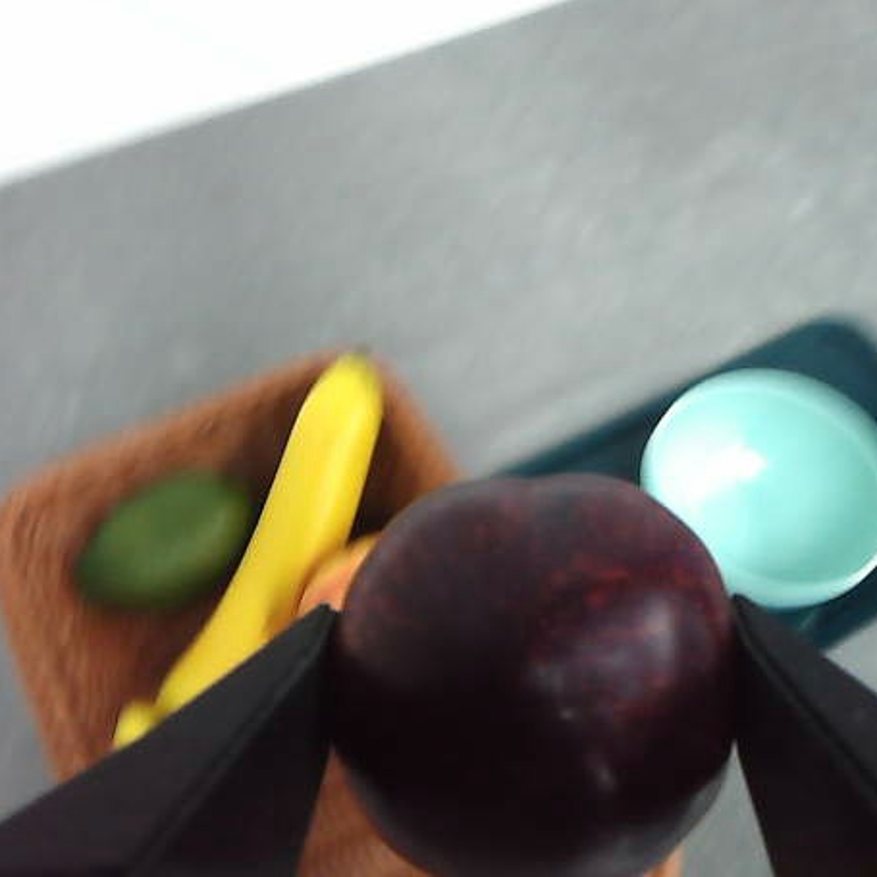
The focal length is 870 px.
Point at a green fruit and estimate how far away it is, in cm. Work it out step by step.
Position in the image: (162, 536)
Opposite edges: (117, 505), (217, 582)
Span in the image = √((217 − 117)² + (582 − 505)²) = 126 px
Actual span ≈ 5.7 cm
Depth = focal length × actual span / span in the image = 870 × 5.7 / 126 = 39.4 cm
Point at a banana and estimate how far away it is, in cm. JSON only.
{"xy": [290, 523], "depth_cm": 39.2}
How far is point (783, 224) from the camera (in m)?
0.60
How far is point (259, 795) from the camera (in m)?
0.09
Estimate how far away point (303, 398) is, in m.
0.44
